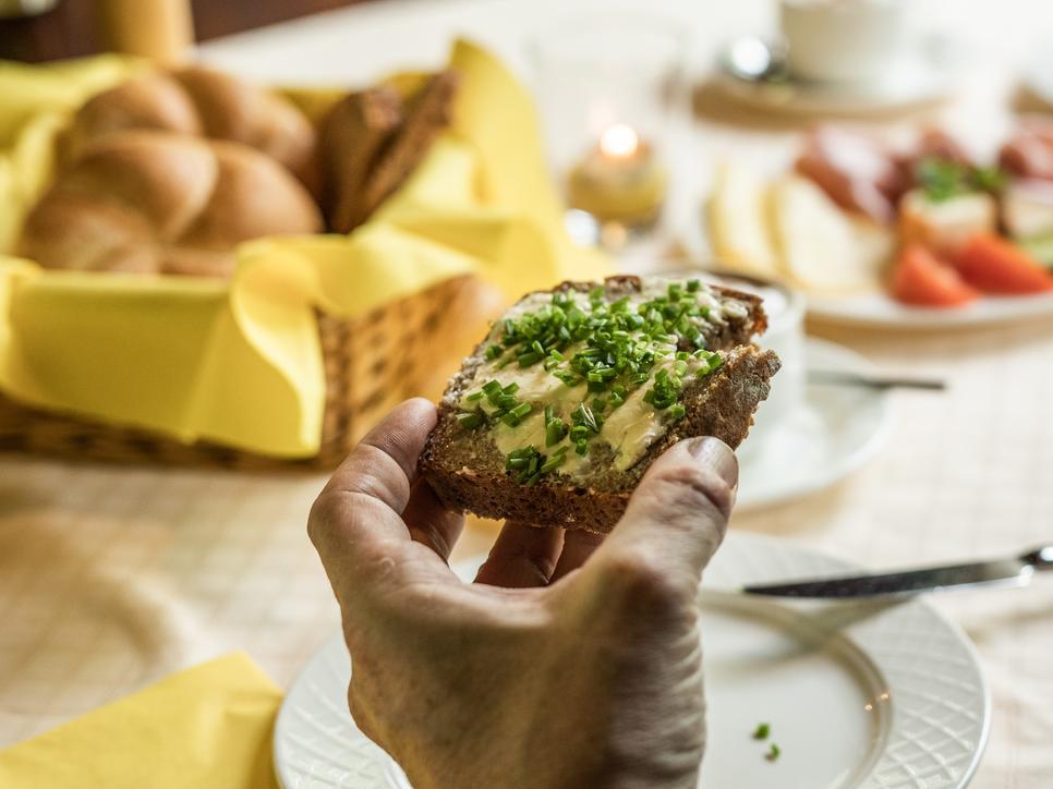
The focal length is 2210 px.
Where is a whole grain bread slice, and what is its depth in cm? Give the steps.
Position in the image: (604, 484)
Endpoints: (439, 497), (777, 357)
Size in pixels = √((777 - 439)² + (497 - 357)²) = 366 px
Real size ≈ 10.8 cm
Depth = focal length × real size / size in pixels = 2210 × 10.8 / 366 = 65.2 cm
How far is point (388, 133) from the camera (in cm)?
95.4
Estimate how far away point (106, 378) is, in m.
0.83
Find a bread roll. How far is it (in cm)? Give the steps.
Position in the image: (162, 206)
Endpoints: (25, 220), (307, 195)
Size in pixels = √((307 - 25)² + (220 - 195)²) = 283 px
Real size ≈ 11.3 cm
Depth = focal length × real size / size in pixels = 2210 × 11.3 / 283 = 88.2 cm
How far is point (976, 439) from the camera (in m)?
0.89
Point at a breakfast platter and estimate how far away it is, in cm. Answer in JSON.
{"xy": [933, 226], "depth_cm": 100.7}
